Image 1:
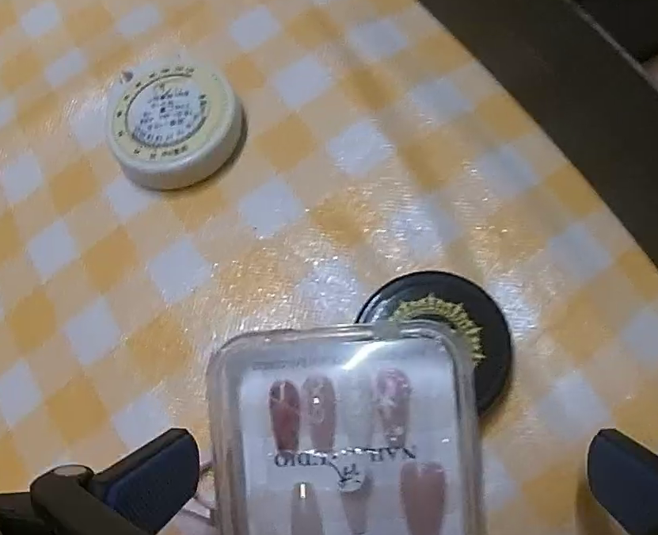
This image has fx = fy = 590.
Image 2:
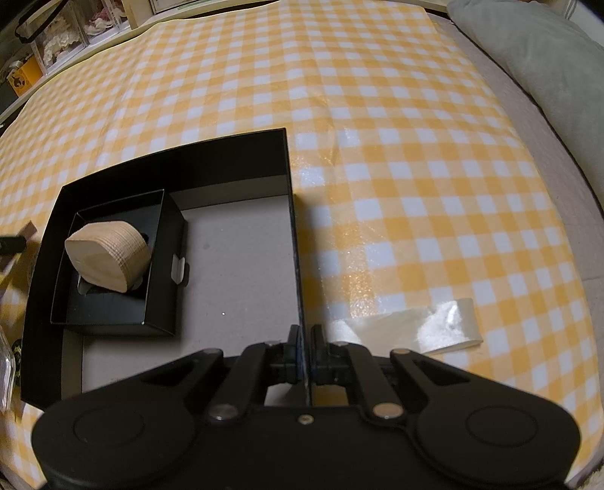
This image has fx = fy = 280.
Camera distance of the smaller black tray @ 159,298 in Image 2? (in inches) About 6.3 inches.
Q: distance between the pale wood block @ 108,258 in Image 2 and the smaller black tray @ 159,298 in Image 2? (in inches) Just about 1.7 inches.
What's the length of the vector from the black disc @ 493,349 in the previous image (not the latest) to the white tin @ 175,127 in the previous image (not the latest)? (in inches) My estimate is 5.3 inches.
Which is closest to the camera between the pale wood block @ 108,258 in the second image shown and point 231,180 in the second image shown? The pale wood block @ 108,258 in the second image shown is closest.
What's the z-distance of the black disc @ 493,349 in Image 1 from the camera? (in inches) About 6.6 inches from the camera.
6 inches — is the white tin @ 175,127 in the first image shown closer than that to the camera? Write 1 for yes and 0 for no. 0
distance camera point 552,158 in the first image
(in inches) Roughly 8.1 inches.
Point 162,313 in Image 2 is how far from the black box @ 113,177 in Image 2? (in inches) I get 4.1 inches.
